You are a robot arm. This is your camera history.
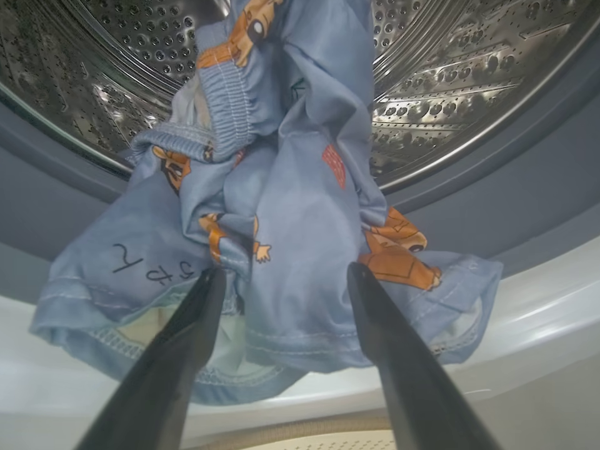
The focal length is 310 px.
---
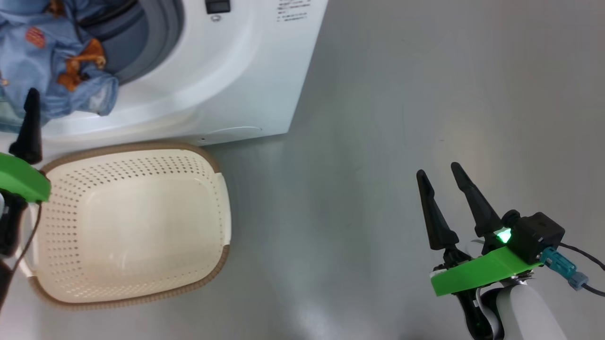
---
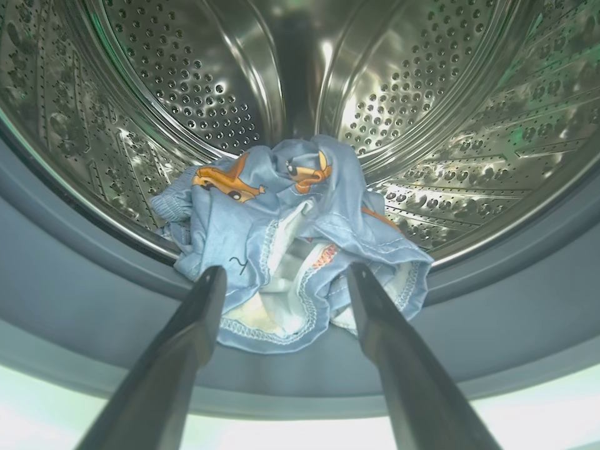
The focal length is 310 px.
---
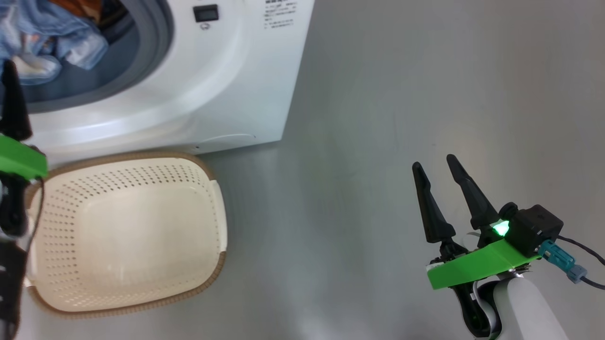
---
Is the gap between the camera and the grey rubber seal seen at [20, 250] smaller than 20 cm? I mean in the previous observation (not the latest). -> Yes
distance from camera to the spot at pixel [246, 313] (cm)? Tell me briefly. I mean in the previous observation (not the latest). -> That's 16.7 cm.
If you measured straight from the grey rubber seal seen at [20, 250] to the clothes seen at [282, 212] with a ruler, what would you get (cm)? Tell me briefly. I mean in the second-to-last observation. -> Close to 11.4 cm.
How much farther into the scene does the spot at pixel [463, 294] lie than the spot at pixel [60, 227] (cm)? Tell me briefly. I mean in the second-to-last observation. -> It's 5.2 cm farther away.
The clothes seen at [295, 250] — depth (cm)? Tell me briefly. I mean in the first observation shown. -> Around 11.2 cm.
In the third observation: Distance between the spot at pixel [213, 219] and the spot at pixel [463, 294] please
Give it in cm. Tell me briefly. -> Looks like 15.0 cm.
